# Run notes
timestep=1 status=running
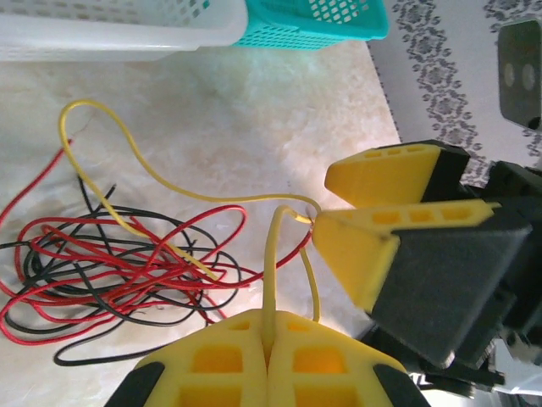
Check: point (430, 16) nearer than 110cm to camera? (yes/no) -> yes
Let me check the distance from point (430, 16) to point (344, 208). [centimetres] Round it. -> ~40cm
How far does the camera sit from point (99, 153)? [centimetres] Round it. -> ~29cm
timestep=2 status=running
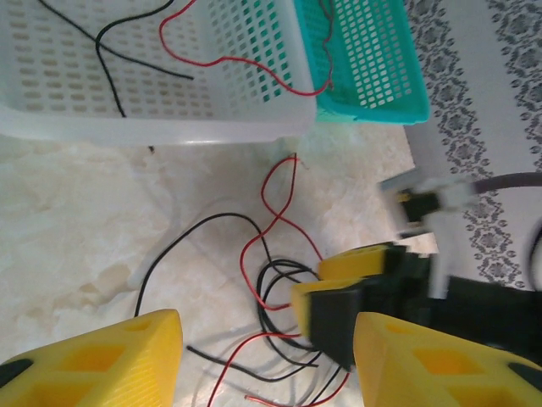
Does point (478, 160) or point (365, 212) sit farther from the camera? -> point (478, 160)
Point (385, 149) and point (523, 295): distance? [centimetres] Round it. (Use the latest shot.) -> ~43cm
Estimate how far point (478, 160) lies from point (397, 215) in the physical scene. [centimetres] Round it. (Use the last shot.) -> ~54cm
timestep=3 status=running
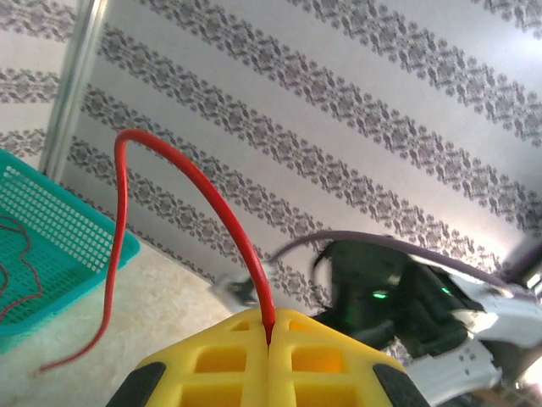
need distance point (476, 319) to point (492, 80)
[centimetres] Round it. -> ~45cm
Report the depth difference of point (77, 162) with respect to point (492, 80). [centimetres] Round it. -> ~24cm
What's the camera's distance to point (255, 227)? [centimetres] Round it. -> ~76cm
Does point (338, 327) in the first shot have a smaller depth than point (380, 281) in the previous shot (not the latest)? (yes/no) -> no
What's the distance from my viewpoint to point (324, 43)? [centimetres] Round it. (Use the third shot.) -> ~61cm
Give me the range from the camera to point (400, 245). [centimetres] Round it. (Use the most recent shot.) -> ~28cm
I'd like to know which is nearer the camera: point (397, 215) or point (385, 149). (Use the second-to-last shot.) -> point (397, 215)
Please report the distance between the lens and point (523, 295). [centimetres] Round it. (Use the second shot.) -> ~20cm
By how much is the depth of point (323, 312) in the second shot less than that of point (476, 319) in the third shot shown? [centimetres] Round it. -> 10cm
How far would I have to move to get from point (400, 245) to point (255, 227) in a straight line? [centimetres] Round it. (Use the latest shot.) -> ~50cm
